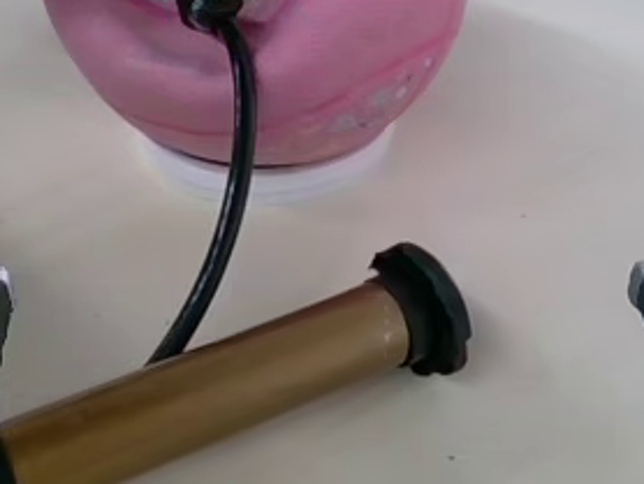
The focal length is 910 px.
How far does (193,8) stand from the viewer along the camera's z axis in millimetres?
334

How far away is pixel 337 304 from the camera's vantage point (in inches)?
11.41

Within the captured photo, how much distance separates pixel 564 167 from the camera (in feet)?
1.309

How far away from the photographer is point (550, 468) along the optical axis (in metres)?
0.283

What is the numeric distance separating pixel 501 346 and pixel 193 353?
11.2 centimetres

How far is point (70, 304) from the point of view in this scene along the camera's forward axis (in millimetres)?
339

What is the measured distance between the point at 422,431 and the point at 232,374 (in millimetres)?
68

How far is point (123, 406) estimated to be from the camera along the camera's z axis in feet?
0.835

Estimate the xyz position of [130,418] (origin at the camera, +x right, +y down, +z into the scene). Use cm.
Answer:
(-5.4, 5.0, 25.4)

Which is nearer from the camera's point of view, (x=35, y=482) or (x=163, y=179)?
(x=35, y=482)

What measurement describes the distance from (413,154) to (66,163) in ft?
0.519

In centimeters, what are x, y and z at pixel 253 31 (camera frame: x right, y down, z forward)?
(-2.5, -7.7, 32.9)

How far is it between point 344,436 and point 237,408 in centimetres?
4.4

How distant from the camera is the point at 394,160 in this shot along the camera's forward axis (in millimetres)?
404

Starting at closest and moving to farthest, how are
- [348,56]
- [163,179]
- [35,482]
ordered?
[35,482]
[348,56]
[163,179]

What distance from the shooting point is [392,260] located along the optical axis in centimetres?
30.2

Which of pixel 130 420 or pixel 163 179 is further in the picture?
pixel 163 179
